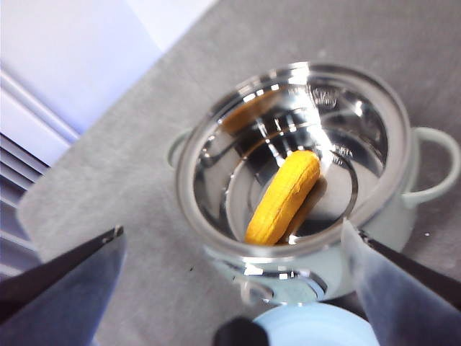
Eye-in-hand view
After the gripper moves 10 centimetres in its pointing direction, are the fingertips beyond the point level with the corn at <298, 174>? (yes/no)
no
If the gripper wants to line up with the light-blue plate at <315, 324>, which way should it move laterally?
right
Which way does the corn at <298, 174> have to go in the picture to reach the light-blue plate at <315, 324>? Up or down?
down
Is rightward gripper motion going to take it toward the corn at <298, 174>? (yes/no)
yes
